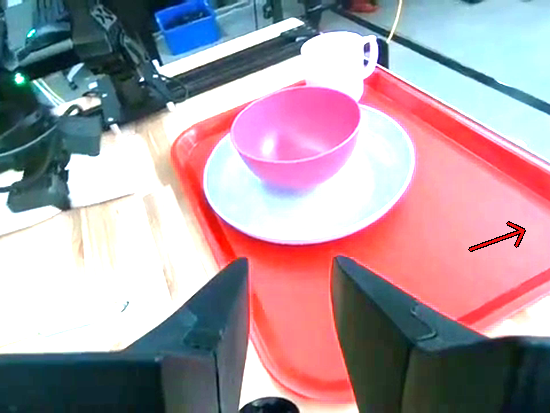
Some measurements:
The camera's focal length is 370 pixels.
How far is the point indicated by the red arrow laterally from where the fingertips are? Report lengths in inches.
right: 10.1
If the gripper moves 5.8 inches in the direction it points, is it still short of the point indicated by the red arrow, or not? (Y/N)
Y
